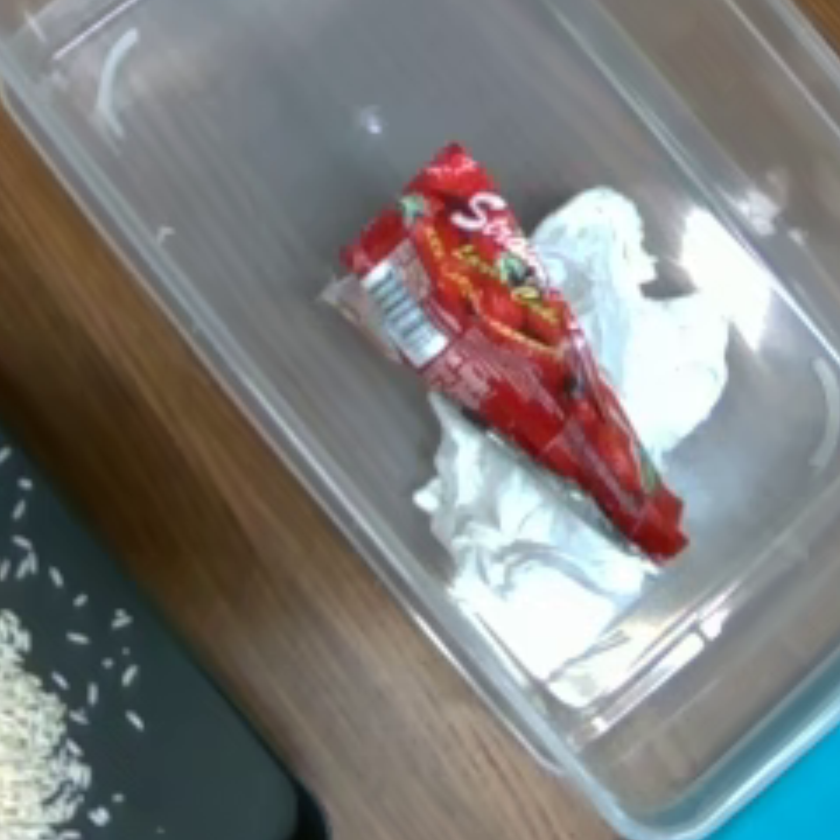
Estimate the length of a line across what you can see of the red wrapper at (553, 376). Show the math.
Actual size ≈ 12.3 cm
Opposite edges: (388, 211), (680, 503)
Size in the image = √((680 − 388)² + (503 − 211)²) = 413 px
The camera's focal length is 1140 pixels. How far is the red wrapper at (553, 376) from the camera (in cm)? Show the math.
Depth = focal length × actual size ÷ size in the image = 1140 × 12.3 ÷ 413 = 34.0 cm
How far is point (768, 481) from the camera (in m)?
0.411
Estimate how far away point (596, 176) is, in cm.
41.9
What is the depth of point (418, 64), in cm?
41.5
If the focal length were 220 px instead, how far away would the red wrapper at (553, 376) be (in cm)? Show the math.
Depth = focal length × actual size ÷ size in the image = 220 × 12.3 ÷ 413 = 6.6 cm
